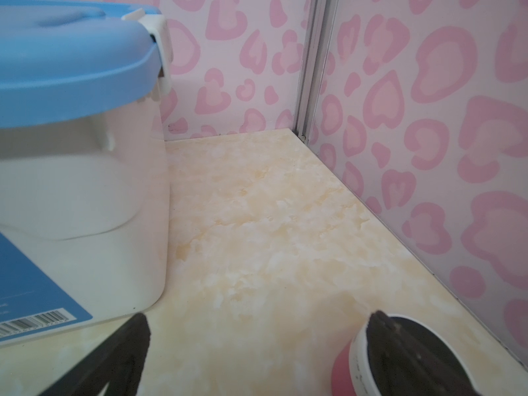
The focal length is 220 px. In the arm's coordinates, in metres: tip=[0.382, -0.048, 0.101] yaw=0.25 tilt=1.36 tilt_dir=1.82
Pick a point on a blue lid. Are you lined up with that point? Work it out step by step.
Blue lid: pixel (42, 62)
Where the gripper would land if lowered straight down: (251, 389)
Error right in the picture ~ -0.062 m
Error up in the picture ~ 0.031 m
Picture right, in the arm's axes = (cos(yaw), sin(yaw)) = (cos(0.25), sin(0.25)) = (0.969, 0.247)
Picture up, in the arm's axes = (-sin(yaw), cos(yaw)) = (-0.247, 0.969)
Move = error right * picture right + error up * picture up = -0.062 * (0.969, 0.247) + 0.031 * (-0.247, 0.969) = (-0.068, 0.015) m
New position = tip + move = (0.382, -0.048) + (-0.068, 0.015) = (0.314, -0.033) m
Distance to move = sqrt((-0.068)**2 + 0.015**2) = 0.070 m
Lined up (within 0.02 m)? 0.070 >= 0.02, so no
